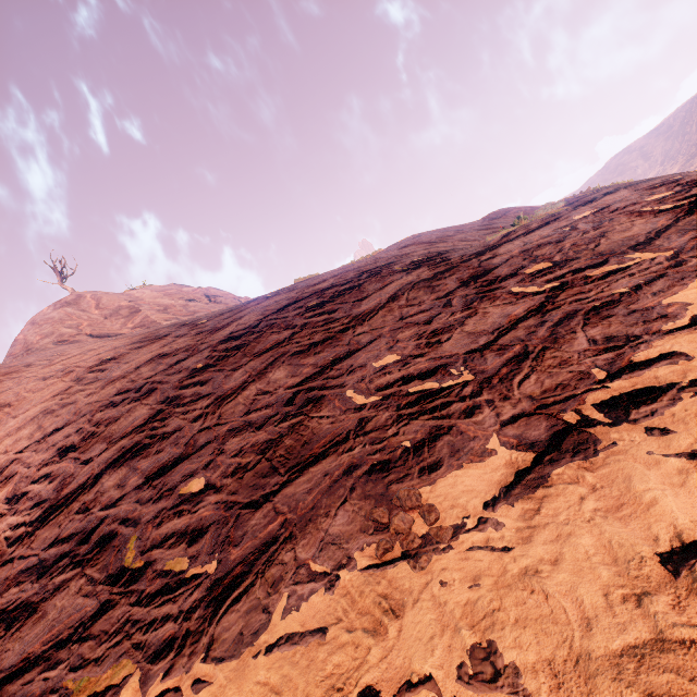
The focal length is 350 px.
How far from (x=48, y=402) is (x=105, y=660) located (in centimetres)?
914

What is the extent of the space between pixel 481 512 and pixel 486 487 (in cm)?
23

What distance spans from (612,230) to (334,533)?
643 cm

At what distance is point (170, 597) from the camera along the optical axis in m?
3.00

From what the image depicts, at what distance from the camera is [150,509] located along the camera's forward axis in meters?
4.36

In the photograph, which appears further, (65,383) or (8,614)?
(65,383)

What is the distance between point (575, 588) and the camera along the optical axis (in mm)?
1510

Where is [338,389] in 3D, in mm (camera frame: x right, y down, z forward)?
(-146, 575, 4906)

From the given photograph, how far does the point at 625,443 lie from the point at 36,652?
16.7ft

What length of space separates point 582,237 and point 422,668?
6.72 meters

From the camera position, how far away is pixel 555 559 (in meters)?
1.70

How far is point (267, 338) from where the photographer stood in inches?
307

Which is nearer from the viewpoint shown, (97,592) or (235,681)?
(235,681)

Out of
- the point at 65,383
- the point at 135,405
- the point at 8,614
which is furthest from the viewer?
the point at 65,383

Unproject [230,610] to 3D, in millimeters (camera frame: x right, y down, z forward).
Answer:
(-860, 1907, 2537)

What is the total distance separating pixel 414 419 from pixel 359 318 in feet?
11.7

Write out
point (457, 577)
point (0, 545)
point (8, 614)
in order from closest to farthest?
1. point (457, 577)
2. point (8, 614)
3. point (0, 545)

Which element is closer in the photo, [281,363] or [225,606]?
[225,606]

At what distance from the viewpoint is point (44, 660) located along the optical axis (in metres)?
3.03

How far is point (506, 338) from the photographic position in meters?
4.16

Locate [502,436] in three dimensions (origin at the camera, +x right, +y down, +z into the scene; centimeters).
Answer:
(122, 69, 275)

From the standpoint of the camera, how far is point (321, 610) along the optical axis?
2.11 m

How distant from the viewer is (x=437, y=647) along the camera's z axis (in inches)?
61.0
